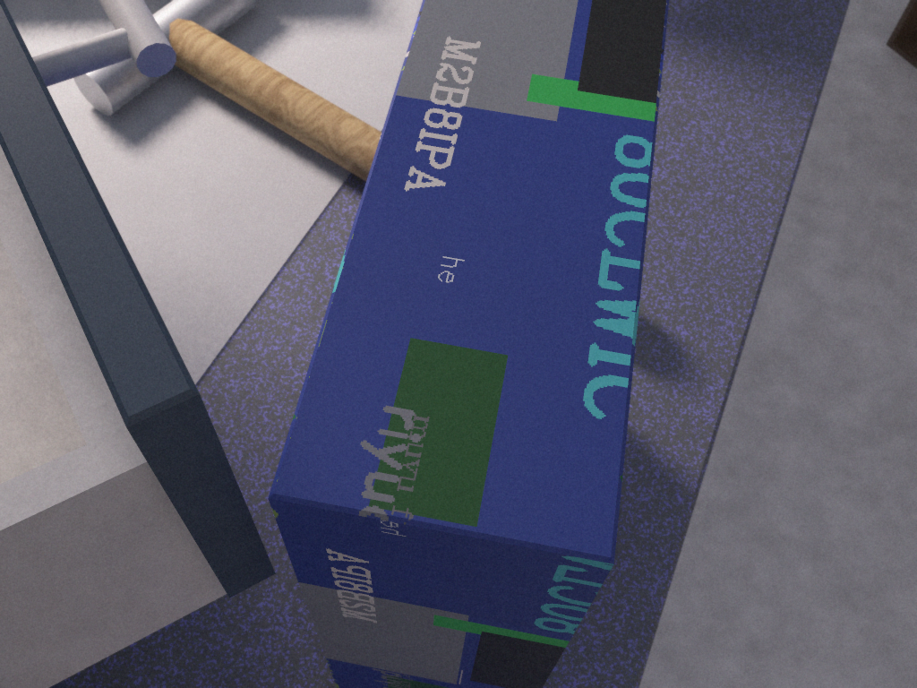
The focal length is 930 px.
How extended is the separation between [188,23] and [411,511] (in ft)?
1.32

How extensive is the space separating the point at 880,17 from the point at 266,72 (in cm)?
191.5

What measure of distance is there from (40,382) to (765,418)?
53.95 inches

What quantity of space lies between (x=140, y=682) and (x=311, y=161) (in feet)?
0.84

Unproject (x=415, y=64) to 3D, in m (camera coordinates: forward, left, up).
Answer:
(0.217, 0.010, 0.066)

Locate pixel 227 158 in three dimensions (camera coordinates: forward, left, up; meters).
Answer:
(0.469, 0.117, 0.094)

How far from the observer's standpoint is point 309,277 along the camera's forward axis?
0.43 m

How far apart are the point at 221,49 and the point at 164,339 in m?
0.36

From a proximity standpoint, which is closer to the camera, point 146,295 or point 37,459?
point 146,295

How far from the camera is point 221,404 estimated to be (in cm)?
39.8

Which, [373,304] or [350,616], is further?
[350,616]

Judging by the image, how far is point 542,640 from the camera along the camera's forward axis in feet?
0.68

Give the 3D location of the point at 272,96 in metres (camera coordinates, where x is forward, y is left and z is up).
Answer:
(0.461, 0.093, 0.123)

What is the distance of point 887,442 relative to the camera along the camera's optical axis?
1461 mm

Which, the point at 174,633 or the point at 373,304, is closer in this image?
the point at 373,304

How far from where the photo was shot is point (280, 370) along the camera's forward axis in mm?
408

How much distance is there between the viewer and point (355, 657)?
0.26 m

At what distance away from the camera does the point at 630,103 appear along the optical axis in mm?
213

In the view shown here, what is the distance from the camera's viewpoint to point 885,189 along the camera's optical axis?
1738 millimetres

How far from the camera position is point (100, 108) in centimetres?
47.9

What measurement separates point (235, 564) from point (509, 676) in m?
0.08

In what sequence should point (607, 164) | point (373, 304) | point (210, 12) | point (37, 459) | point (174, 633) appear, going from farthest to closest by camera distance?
1. point (210, 12)
2. point (174, 633)
3. point (37, 459)
4. point (607, 164)
5. point (373, 304)

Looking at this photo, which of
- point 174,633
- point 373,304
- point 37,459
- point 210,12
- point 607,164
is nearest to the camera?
point 373,304
